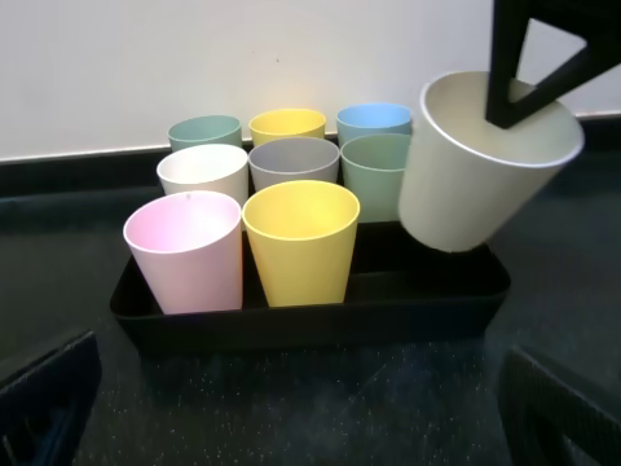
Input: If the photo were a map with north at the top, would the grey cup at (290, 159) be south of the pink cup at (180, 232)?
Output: no
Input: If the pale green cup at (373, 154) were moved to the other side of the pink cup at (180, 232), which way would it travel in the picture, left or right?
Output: left
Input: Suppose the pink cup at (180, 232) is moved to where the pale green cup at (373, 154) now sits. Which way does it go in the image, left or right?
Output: right
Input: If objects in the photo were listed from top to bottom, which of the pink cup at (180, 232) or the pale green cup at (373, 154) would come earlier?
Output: the pale green cup
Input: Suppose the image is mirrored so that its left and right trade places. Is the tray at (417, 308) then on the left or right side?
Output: left
